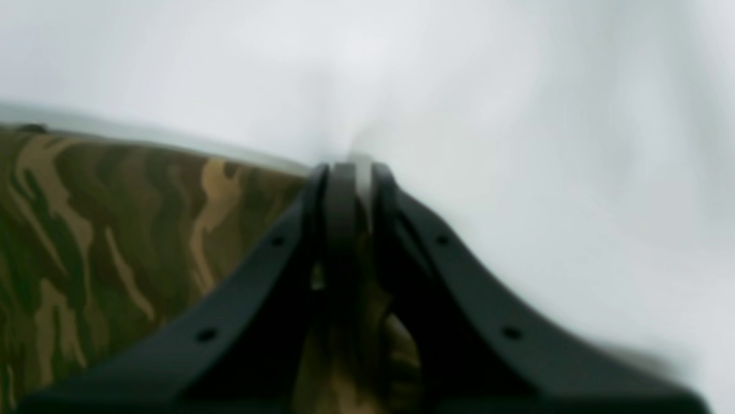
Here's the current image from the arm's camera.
### The point at 275,264: how much farther than the point at 651,402, in millimetres?
33 mm.

### Tell me the distance from the viewpoint to the point at 643,411. In millimetres, please.
41 mm.

### How far away from the viewer does the point at 569,378 sit, in millimetres?
50 mm.

### Estimate depth: the point at 195,329. In millimetres, please.
58 mm.

